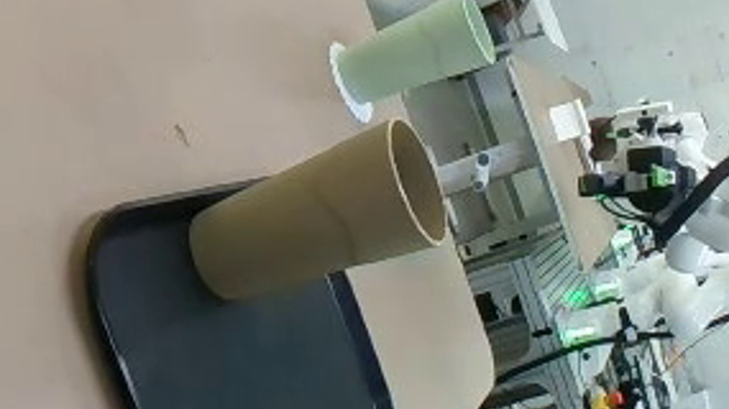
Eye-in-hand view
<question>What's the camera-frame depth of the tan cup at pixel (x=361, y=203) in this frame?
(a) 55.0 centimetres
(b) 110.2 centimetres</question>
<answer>a</answer>
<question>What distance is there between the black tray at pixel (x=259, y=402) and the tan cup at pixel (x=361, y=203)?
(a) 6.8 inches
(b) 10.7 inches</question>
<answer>a</answer>
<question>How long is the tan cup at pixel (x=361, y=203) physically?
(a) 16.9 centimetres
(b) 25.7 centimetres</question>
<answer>a</answer>
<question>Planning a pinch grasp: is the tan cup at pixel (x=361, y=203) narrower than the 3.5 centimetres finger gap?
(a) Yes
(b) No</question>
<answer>b</answer>
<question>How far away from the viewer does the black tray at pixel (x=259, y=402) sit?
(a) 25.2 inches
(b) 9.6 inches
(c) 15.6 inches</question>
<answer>a</answer>
